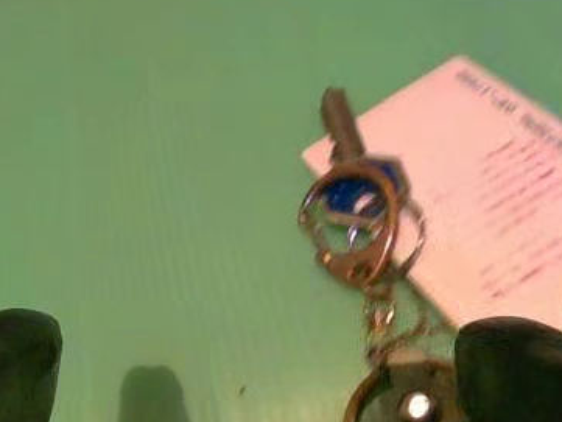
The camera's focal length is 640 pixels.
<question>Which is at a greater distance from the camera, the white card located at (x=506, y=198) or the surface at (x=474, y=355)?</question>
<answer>the white card located at (x=506, y=198)</answer>
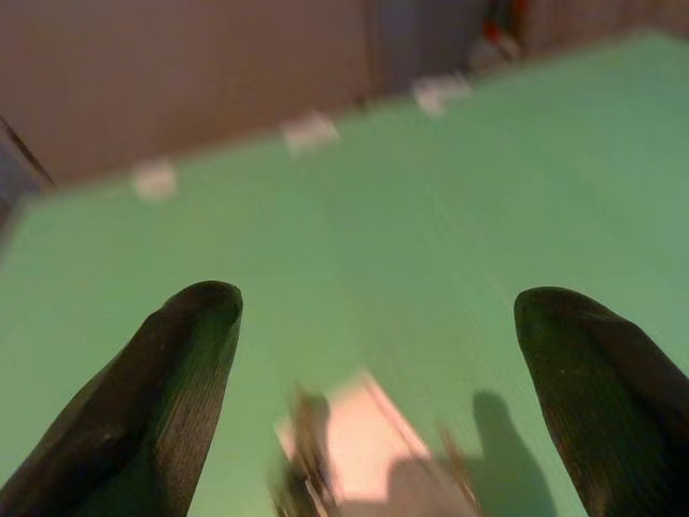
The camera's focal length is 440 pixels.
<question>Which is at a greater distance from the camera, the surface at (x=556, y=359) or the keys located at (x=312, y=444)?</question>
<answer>the keys located at (x=312, y=444)</answer>
